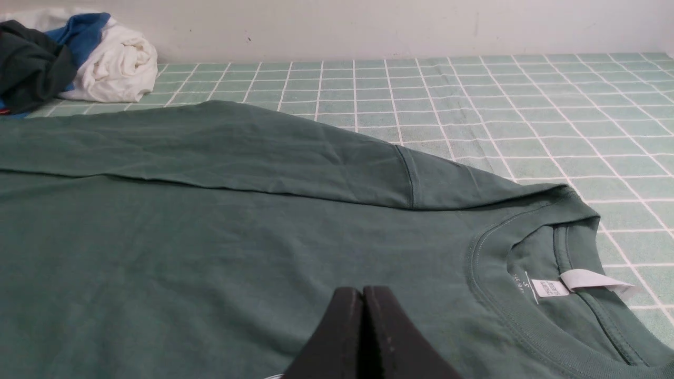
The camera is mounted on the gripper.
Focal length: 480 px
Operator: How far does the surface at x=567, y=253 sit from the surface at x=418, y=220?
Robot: 11.4 centimeters
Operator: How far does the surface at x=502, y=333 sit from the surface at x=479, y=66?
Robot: 52.8 centimeters
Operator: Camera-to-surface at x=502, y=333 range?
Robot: 29.4 centimeters
